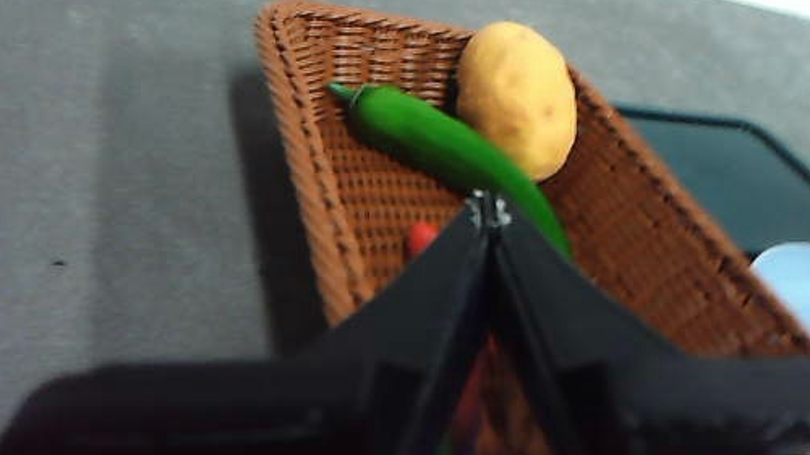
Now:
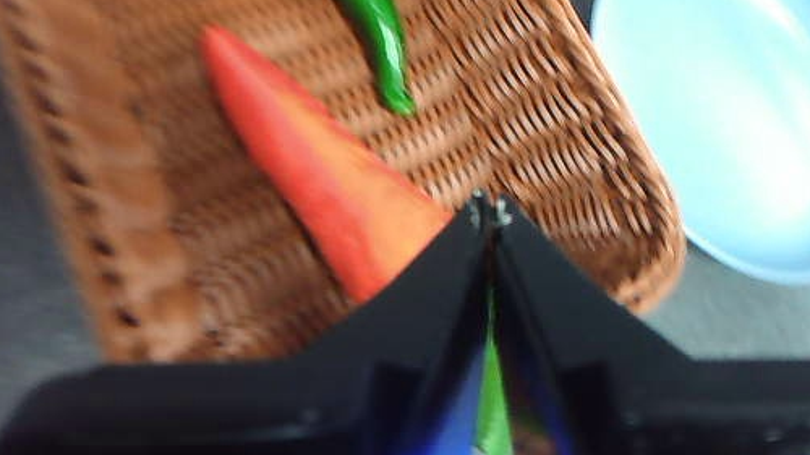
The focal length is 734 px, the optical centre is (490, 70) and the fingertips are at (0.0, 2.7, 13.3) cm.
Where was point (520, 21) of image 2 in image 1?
[677, 250]
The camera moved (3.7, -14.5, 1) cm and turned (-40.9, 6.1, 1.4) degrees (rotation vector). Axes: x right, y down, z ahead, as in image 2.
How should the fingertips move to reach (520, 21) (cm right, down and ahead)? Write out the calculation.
In image 1: (677, 250)
Lens distortion: small
Corrected for the turn = (677, 250) rotated by (40.9, -6.1, -1.4) degrees = (603, -309)
Shift in y = -309 - 21 = -330 px
Pixels from centre = -309 - 70 = -379 px
Depth = (focal length * move down - pixels from centre * move ahead) / shift = (734 * (-14.5) - (-379) * 1) / (-330) = (-10643 - (-379)) / (-330) = -10264 / (-330) = 31.1 cm
Right of the camera = (x - centre x) * depth / focal length = (520 - 490) * 31.1 / 734 = 1.3 cm
Down from the camera = (y - centre y) * depth / focal length = (21 - 70) * 31.1 / 734 = -2.1 cm
Offset = (right, down, depth) - fingertips = (1.3, -2.1, 31.1) - (0.0, 2.7, 13.3) = (1.3, -4.8, 17.8) cm
Between the fingers? no
